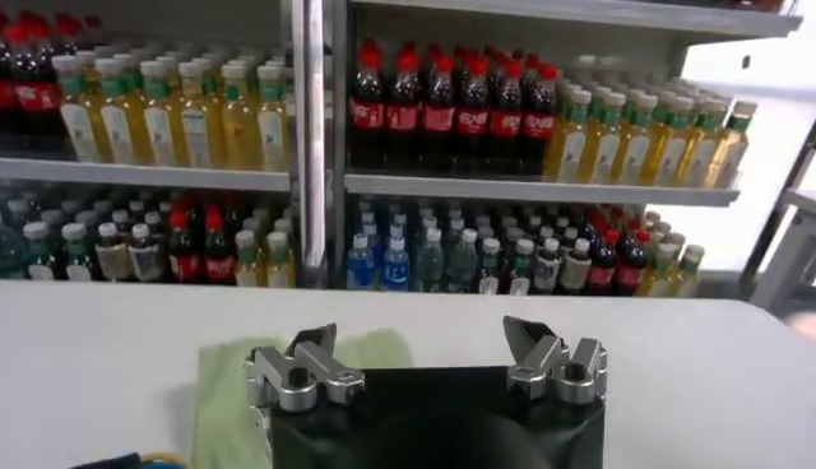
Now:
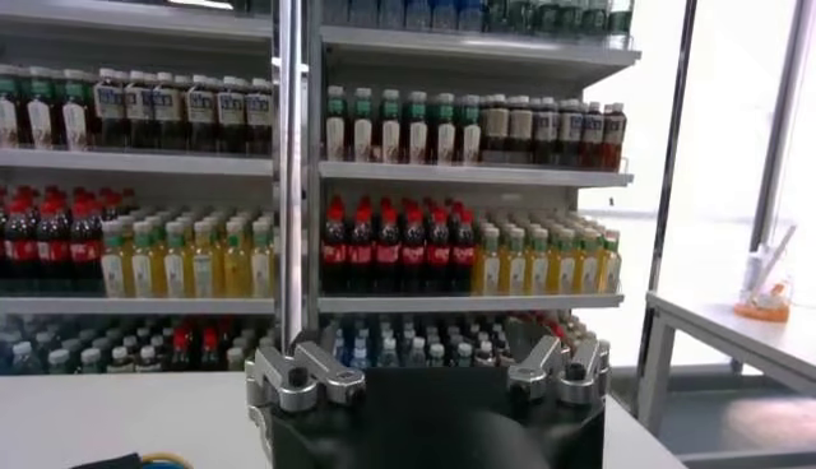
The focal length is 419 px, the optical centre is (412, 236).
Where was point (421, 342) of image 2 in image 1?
[472, 235]
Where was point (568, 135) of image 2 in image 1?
out of view
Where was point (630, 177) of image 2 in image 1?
[795, 22]
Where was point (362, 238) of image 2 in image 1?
[406, 97]
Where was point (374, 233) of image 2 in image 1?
[421, 91]
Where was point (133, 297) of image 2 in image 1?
[112, 163]
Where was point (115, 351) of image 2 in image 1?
[102, 227]
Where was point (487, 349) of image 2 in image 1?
[552, 248]
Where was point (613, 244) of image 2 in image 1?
[744, 121]
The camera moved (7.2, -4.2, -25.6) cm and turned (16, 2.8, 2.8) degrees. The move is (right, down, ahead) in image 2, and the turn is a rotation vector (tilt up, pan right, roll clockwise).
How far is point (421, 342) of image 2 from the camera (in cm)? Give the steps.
In image 1: (472, 235)
Lens distortion: small
Corrected for the turn = (472, 235) rotated by (-16, -2.8, -2.8) degrees = (456, 352)
Parallax in x = 456 − 421 = 35 px
Pixels from centre = 456 − 412 = 44 px
Depth = (focal length × move right − pixels from centre × move ahead) / parallax = (419 × 7.2 − 44 × (-25.6)) / 35 = (3016.8 − (-1126.4)) / 35 = 4143.2 / 35 = 118.4 cm
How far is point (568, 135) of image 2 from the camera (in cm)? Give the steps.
In image 1: out of view, so can't triangulate
Depth ≈ 118.1 cm
